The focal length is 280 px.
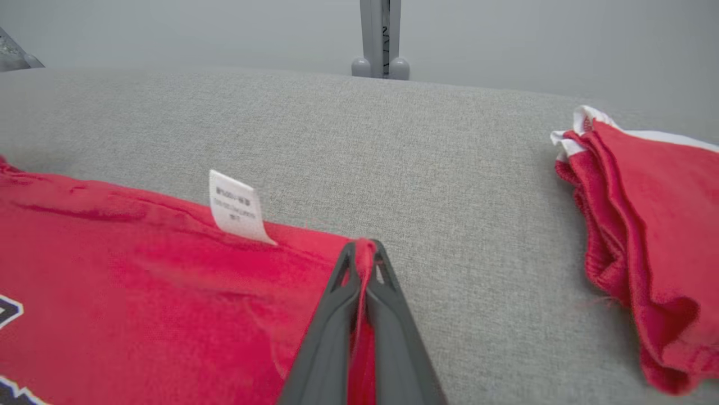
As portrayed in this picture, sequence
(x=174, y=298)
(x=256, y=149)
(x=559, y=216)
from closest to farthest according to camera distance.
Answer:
(x=174, y=298) → (x=559, y=216) → (x=256, y=149)

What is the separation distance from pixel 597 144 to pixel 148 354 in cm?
26.0

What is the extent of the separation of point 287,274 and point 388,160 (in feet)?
0.363

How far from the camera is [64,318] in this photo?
0.144 meters

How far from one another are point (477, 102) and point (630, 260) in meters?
0.182

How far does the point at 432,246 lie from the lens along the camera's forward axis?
0.529 feet

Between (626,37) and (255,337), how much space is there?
0.620 m

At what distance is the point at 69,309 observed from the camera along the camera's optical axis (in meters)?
0.147

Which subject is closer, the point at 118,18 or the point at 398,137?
the point at 398,137

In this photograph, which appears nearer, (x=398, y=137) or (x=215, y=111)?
(x=398, y=137)

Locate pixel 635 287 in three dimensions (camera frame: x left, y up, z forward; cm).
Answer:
(-12.0, -2.7, 11.6)

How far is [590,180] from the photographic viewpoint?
14.8 cm

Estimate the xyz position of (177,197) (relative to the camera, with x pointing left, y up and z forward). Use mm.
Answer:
(117, 17, 176)

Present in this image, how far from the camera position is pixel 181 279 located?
153 mm

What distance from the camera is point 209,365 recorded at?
13.0 centimetres

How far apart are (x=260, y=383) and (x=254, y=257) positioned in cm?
6.3

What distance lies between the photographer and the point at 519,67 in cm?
47.5

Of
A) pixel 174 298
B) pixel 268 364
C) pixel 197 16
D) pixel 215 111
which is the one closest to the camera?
pixel 268 364

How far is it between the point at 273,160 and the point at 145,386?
0.154 metres

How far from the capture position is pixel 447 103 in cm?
24.9

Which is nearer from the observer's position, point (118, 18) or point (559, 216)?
point (559, 216)

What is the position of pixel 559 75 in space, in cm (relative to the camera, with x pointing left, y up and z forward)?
(-34.5, 25.7, 46.5)

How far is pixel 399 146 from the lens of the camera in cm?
21.3
